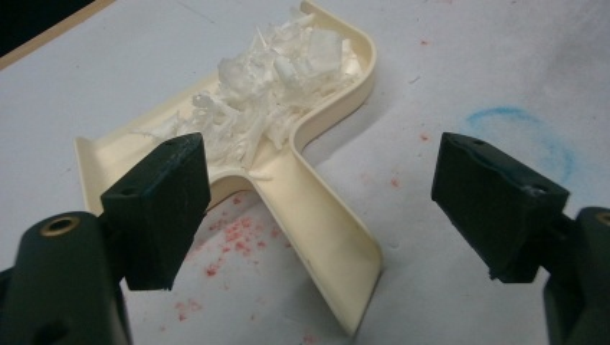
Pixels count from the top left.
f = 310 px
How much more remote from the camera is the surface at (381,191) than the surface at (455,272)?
1 inch
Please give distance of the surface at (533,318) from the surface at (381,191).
3 inches
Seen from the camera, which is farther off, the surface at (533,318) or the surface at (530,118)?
The surface at (530,118)
